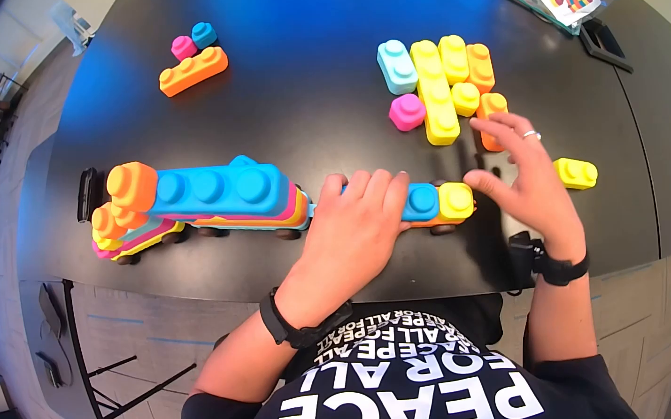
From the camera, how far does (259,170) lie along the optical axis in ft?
0.790

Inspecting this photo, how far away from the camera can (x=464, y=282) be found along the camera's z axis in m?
0.373

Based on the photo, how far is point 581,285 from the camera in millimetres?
244

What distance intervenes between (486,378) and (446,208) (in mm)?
195

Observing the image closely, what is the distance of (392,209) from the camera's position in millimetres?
292

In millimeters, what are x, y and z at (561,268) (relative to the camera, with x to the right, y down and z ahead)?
(251, 61, 246)

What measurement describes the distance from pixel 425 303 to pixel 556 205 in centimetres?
27.4

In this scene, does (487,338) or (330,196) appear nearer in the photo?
(330,196)

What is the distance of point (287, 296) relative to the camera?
288 mm

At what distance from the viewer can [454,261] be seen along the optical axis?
374 millimetres

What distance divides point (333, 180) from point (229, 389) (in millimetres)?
280

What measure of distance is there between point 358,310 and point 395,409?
18.7 centimetres

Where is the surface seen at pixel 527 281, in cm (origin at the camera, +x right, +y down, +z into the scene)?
(27.8, 10.1, 34.2)

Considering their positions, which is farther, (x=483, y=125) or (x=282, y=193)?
(x=483, y=125)

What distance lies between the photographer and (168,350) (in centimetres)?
106.8

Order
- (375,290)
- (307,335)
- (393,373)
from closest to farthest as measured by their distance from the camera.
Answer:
(393,373), (307,335), (375,290)

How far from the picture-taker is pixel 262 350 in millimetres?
282

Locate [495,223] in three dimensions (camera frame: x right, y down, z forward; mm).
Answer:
(236, 18, 381)

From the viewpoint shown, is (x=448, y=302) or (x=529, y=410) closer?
(x=529, y=410)

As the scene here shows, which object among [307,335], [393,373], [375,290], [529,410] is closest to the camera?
[529,410]

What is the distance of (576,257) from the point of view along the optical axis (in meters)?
0.240

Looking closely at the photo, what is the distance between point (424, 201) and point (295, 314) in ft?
0.618

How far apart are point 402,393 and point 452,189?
0.738ft
